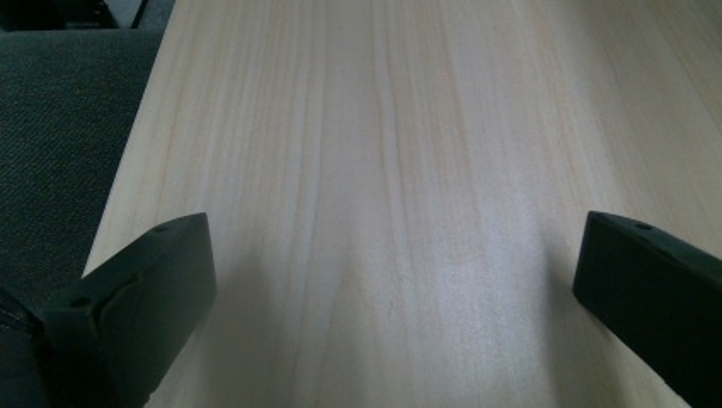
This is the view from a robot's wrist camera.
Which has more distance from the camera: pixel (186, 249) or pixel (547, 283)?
Pixel (547, 283).

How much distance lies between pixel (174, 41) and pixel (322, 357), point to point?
Around 127 mm.

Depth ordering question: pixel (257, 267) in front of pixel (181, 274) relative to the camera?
Nope.

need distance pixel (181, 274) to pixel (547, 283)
Around 88 mm.

